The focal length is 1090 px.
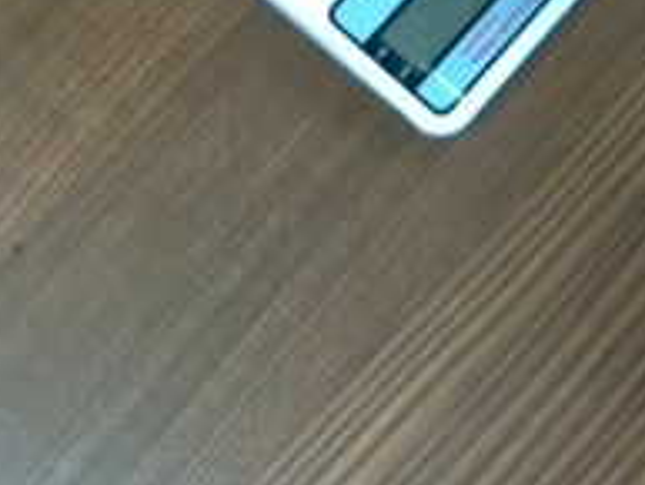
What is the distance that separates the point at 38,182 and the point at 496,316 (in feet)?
0.552

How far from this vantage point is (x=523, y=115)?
1.267 feet

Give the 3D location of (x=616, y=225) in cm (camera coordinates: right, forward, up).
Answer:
(10.5, 37.8, 0.6)

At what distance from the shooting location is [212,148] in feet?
1.295

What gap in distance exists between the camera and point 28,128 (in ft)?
1.317

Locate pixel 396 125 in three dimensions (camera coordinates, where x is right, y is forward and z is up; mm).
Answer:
(27, 390, 42)

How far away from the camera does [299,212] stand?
38.8 cm

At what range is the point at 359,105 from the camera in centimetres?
39.2

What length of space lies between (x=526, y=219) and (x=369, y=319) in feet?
0.215

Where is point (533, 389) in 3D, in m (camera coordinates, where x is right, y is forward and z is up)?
(0.073, 0.372, -0.051)

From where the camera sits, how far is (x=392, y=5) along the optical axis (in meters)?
0.375

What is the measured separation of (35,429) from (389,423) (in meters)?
0.120

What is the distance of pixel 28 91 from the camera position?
15.90 inches

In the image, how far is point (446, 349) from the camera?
377 mm

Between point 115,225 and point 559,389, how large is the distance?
16.5 cm

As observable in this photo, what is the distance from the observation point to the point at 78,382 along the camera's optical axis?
1.266 ft

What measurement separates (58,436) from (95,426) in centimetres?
1.3
